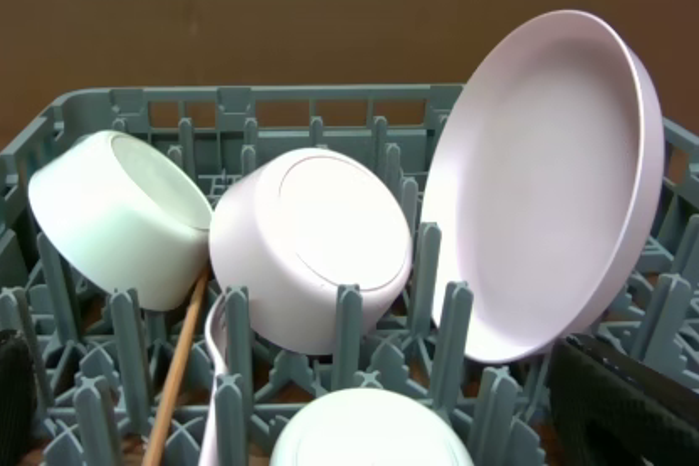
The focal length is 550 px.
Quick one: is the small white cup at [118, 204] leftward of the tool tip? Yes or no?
yes
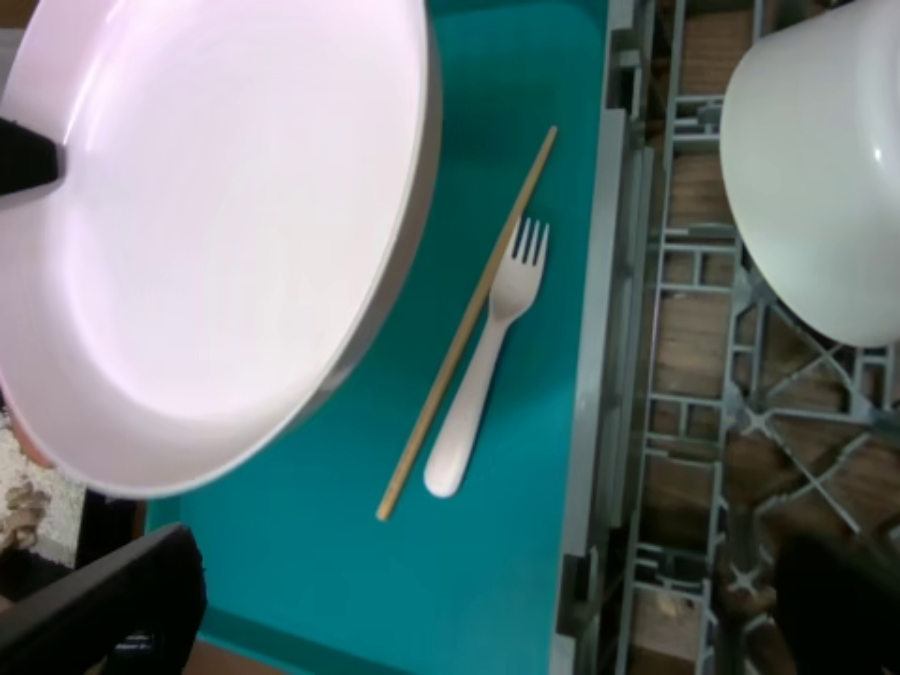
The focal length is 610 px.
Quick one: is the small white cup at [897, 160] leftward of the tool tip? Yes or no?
no
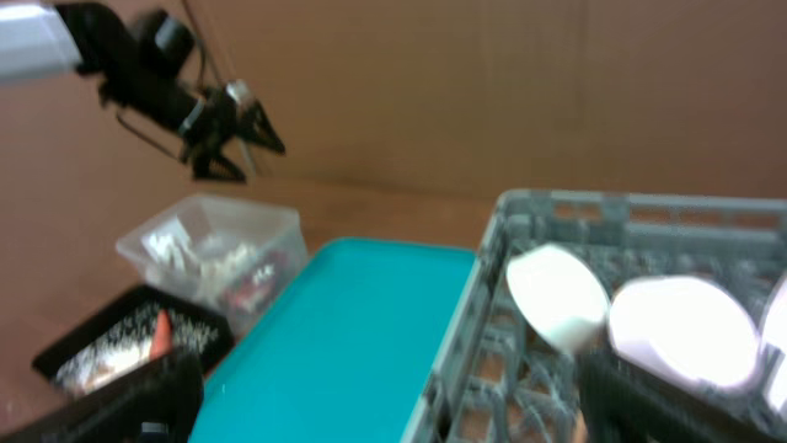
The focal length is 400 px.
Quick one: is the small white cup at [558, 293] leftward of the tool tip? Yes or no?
no
